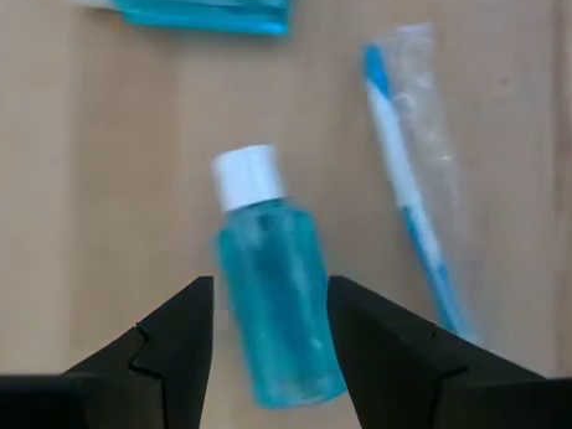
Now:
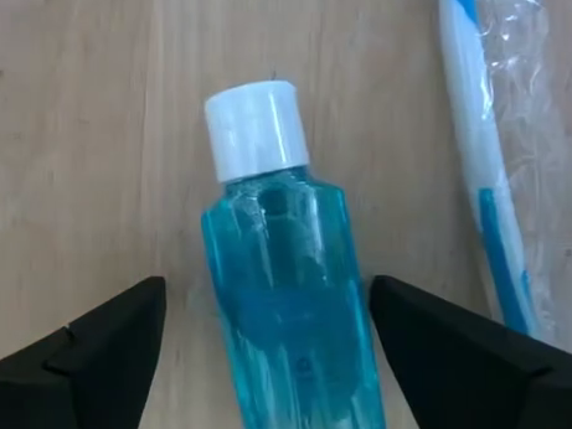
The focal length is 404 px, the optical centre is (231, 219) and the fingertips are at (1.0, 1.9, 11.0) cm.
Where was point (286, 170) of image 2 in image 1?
[268, 201]
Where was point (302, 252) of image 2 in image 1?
[280, 255]
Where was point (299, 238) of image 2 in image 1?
[277, 246]
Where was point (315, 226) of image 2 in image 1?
[288, 237]
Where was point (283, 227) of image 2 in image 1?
[269, 242]
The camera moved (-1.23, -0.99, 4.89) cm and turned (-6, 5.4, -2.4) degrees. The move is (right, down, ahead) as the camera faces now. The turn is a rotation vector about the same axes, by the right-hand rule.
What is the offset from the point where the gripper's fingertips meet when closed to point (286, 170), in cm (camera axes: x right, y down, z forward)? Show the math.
In image 1: (268, 201)
Lens distortion: small
Without the rotation = (268, 201) rotated by (6, -5.4, 2.4) degrees = (232, 159)
Parallax in x = 232 - 286 = -54 px
Pixels from centre = 232 - 231 = 1 px
Depth = (focal length × move right - pixels from centre × move ahead) / parallax = (404 × (-1.23) - 1 × 4.89) / (-54) = (-496.92 - 4.89) / (-54) = -501.81 / (-54) = 9.3 cm
Right of the camera = (x - centre x) × depth / focal length = (286 - 231) × 9.3 / 404 = 1.3 cm
Down from the camera = (y - centre y) × depth / focal length = (170 - 219) × 9.3 / 404 = -1.1 cm
Offset = (right, down, depth) - fingertips = (1.3, -1.1, 9.3) - (1.0, 1.9, 11.0) = (0.3, -3.0, -1.7) cm
Between the fingers? no
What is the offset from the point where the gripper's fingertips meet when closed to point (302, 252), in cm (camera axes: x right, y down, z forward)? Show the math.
In image 1: (280, 255)
Lens distortion: small
Without the rotation = (280, 255) rotated by (6, -5.4, 2.4) degrees = (241, 214)
Parallax in x = 241 - 302 = -61 px
Pixels from centre = 241 - 231 = 10 px
Depth = (focal length × move right - pixels from centre × move ahead) / parallax = (404 × (-1.23) - 10 × 4.89) / (-61) = (-496.92 - 48.9) / (-61) = -545.82 / (-61) = 8.9 cm
Right of the camera = (x - centre x) × depth / focal length = (302 - 231) × 8.9 / 404 = 1.6 cm
Down from the camera = (y - centre y) × depth / focal length = (252 - 219) × 8.9 / 404 = 0.7 cm
Offset = (right, down, depth) - fingertips = (1.6, 0.7, 8.9) - (1.0, 1.9, 11.0) = (0.6, -1.2, -2.1) cm
Between the fingers? maybe
